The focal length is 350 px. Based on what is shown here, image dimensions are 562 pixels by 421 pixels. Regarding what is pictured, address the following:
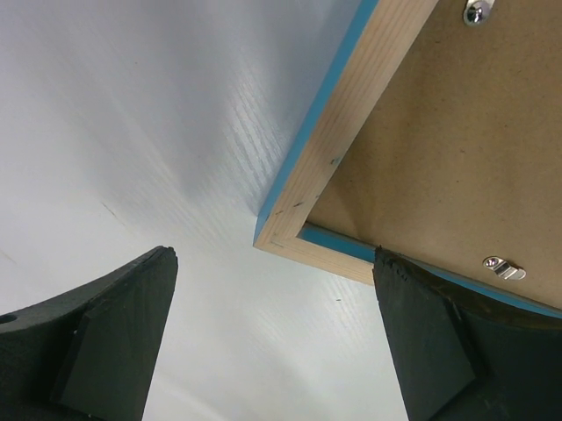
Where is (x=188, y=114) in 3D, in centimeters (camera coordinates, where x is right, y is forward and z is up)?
(-3.6, 13.4, 3.8)

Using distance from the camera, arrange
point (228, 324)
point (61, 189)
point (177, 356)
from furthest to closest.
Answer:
point (177, 356) → point (228, 324) → point (61, 189)

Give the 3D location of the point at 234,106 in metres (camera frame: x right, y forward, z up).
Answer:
(-0.018, 0.130, 0.040)

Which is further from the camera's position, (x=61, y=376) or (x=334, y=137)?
(x=334, y=137)

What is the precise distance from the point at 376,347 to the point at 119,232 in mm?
184

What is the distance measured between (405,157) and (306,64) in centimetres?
5.1

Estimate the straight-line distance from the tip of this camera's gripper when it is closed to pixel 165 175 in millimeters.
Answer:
60

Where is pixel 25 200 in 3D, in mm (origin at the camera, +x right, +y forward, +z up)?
(-129, 171, 6)

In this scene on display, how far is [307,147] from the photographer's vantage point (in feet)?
0.408

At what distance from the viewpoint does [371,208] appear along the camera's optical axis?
0.149m

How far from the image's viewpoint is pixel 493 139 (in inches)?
4.90

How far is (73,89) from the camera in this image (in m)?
0.131

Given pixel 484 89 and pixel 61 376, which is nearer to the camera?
pixel 61 376

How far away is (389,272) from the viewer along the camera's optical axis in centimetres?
12.8

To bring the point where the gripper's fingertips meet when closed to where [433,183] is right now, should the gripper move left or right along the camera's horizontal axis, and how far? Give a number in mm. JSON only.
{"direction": "right", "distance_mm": 65}

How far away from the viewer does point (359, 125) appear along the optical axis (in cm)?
11.7

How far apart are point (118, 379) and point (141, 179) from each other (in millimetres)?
89

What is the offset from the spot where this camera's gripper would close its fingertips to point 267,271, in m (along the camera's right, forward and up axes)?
(-0.005, 0.045, -0.015)

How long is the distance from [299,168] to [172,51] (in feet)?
0.199

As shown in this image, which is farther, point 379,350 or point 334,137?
point 379,350

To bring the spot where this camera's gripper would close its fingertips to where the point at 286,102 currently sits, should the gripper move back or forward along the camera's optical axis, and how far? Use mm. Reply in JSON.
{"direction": "back", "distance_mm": 22}

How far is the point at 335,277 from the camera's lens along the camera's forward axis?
0.194 meters

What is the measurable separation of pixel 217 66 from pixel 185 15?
0.059 ft

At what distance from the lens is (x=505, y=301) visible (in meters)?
0.178

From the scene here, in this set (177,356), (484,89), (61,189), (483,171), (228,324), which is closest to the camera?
(484,89)

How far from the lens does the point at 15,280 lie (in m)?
0.219

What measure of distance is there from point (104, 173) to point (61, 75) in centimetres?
4.4
